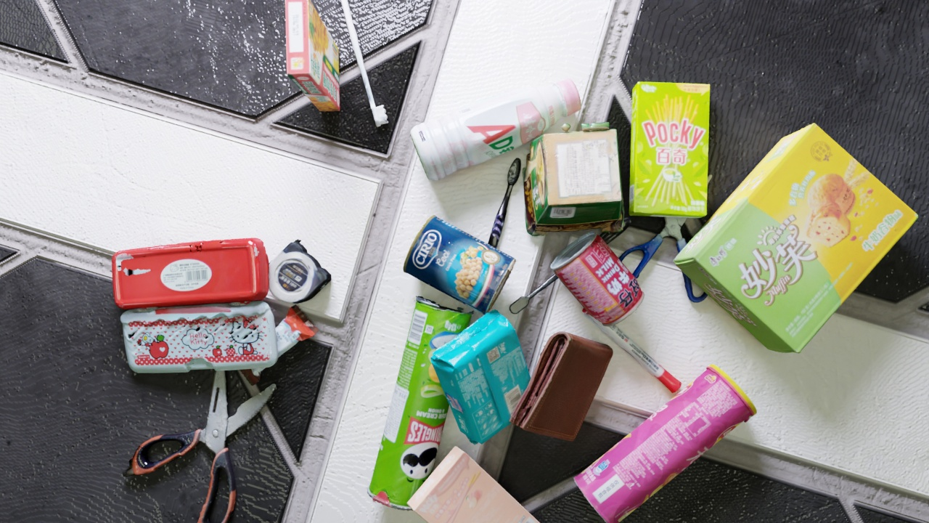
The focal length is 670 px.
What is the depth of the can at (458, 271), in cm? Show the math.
Edges: (414, 239), (503, 287)
True size across the line of sight ≈ 11.6 cm
Size in the image = √((503 − 414)² + (287 − 239)²) = 101 px
Distance = focal length × true size / size in the image = 670 × 11.6 / 101 = 77.0 cm
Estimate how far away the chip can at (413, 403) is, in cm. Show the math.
Edges: (443, 306), (393, 507)
True size across the line of sight ≈ 24.2 cm
Size in the image = √((443 − 393)² + (507 − 306)²) = 207 px
Distance = focal length × true size / size in the image = 670 × 24.2 / 207 = 78.3 cm
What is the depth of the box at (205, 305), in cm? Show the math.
Edges: (115, 303), (267, 303)
True size across the line of sight ≈ 18.0 cm
Size in the image = 267 − 115 = 152 px
Distance = focal length × true size / size in the image = 670 × 18.0 / 152 = 79.3 cm
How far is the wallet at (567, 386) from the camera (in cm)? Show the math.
Edges: (585, 338), (540, 435)
True size across the line of sight ≈ 12.2 cm
Size in the image = √((585 − 540)² + (435 − 338)²) = 107 px
Distance = focal length × true size / size in the image = 670 × 12.2 / 107 = 76.4 cm
